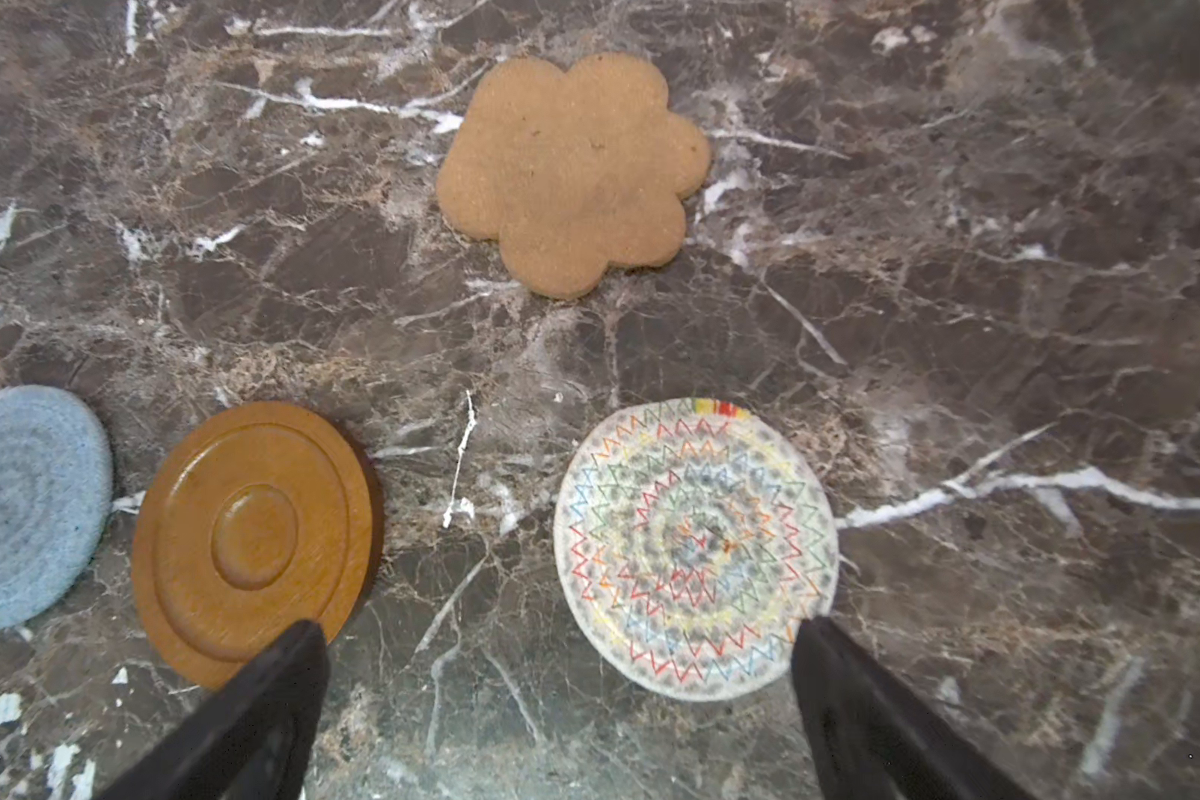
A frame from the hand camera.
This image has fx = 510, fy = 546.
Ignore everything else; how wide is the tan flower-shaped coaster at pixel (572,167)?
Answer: 117 millimeters.
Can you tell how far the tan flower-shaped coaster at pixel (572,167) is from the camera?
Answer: 237 millimeters.
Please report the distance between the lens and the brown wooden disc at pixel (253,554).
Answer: 215 millimeters.
